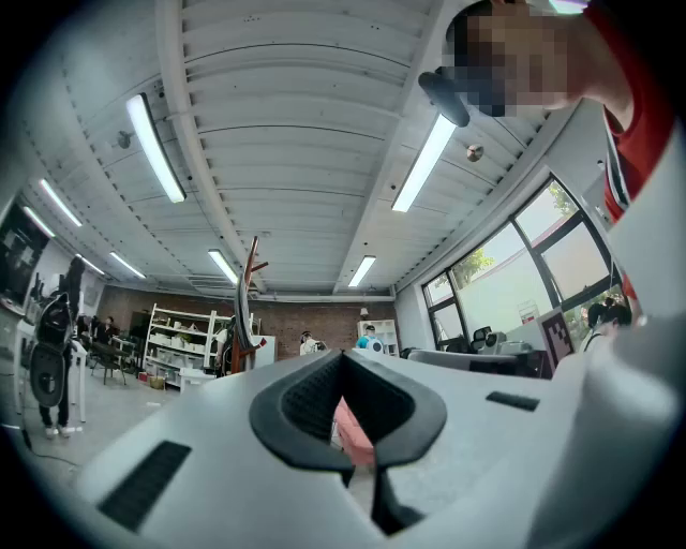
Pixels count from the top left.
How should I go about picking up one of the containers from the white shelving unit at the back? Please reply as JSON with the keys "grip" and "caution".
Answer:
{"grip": "hold it by both sides and keep it level", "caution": "slide it out slowly so it doesn't knock the things beside it"}
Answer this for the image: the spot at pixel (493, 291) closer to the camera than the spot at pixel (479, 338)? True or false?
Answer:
False
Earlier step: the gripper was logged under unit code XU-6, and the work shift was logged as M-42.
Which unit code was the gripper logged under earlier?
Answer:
XU-6
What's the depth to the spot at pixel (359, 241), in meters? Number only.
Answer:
2.53
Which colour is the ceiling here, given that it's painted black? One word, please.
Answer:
White
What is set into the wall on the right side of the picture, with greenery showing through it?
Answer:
A dark-framed window
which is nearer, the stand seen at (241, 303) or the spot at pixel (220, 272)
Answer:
stand seen at (241, 303)
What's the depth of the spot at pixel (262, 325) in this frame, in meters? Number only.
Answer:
3.86
